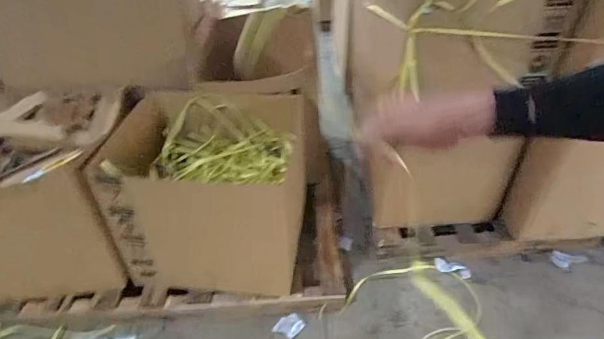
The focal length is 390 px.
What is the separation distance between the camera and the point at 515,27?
1214 mm

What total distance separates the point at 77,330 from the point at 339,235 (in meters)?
1.113

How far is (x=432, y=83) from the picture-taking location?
138.7 centimetres

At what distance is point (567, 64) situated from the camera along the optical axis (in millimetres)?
1239

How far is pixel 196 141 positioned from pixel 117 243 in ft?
1.630

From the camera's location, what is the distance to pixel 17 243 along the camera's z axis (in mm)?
1325

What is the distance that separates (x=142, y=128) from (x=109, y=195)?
45.2cm

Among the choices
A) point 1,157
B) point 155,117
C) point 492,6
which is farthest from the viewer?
point 155,117

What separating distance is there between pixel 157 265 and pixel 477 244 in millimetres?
1345

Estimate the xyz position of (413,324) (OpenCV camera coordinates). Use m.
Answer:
(0.423, 0.588, 1.471)

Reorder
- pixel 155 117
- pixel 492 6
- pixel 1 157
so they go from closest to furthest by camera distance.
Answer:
pixel 492 6, pixel 1 157, pixel 155 117

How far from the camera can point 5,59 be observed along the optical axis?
1.734 m

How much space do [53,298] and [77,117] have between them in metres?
0.690

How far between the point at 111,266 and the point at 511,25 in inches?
62.79

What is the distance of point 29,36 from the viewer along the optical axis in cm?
165.6

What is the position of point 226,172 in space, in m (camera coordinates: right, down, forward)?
(-0.287, 0.011, 1.468)

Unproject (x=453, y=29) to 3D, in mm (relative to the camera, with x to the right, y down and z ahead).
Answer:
(470, -436, 1206)

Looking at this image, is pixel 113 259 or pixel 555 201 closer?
pixel 113 259

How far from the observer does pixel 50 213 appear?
50.93 inches

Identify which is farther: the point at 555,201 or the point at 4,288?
the point at 555,201

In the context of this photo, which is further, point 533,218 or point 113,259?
point 533,218

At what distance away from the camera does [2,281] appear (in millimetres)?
1377

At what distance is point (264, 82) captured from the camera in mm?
1520
